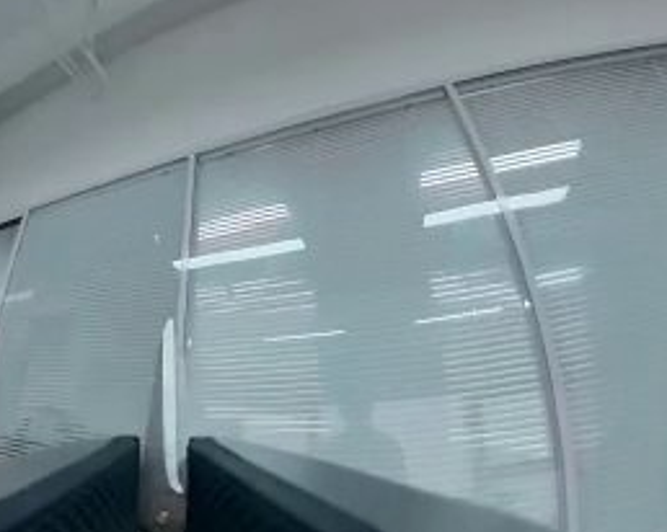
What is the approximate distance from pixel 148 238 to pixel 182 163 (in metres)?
0.38

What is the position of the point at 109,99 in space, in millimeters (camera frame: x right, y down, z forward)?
(-1224, -1001, 1893)

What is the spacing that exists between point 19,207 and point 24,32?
1.17 meters

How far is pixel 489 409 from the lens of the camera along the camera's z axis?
1.07 metres

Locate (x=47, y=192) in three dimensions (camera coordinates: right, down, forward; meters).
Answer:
(-1.483, -0.410, 1.673)

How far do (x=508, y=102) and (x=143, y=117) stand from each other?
1632mm

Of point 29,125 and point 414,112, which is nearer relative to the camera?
point 414,112

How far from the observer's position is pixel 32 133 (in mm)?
1968

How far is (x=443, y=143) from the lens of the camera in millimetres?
1425

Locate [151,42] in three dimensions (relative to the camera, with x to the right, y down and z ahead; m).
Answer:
(-1.034, -1.436, 2.060)

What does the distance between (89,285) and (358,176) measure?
1.16m

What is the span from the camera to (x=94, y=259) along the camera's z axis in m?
1.45

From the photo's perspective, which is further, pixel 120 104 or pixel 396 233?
pixel 120 104

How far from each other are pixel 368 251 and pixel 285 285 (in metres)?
0.28

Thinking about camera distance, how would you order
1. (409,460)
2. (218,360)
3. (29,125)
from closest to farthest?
(409,460)
(218,360)
(29,125)

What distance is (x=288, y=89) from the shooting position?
1.64 m

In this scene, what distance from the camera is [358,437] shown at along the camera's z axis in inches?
42.80

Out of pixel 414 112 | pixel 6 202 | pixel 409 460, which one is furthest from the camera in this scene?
pixel 6 202

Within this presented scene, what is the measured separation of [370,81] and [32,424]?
6.447 ft

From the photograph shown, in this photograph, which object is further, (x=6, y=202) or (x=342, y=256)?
(x=6, y=202)

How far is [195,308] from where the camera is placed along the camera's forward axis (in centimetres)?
130.5

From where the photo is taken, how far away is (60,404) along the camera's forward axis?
1192mm

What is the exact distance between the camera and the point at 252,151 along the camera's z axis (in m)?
1.56
